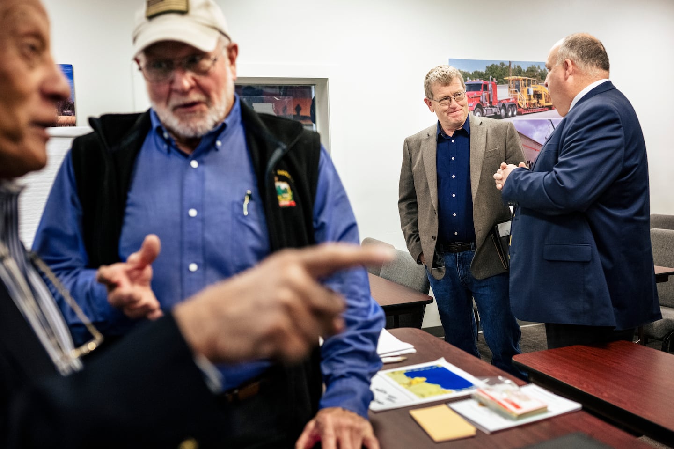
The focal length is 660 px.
Q1. How much is the width of the blue button-down shirt seen at <211, 245>?
1) 0.63 meters
2) 1.02 meters
A1. 1) 0.63 meters

Q2. The black fleece vest: how wide?
1) 0.58 meters
2) 0.83 meters
3) 1.19 meters
A2. 1) 0.58 meters

Q3. Find the distance between the black binder and the camera.
1) 1.46 meters
2) 0.81 meters
3) 2.61 meters
A3. 3) 2.61 meters

Q4. Could you tell me how long the wire-rimmed eyeglasses seen at <172, 64> is in the real world?
1) 0.27 meters
2) 0.04 meters
3) 0.07 meters
4) 0.14 meters
A4. 4) 0.14 meters

Q5. For the log: distance between the blue button-down shirt seen at <211, 245> and the white document seen at <501, 421>?
1) 0.37 meters
2) 0.61 meters
3) 0.22 meters
4) 0.14 meters
A5. 2) 0.61 meters

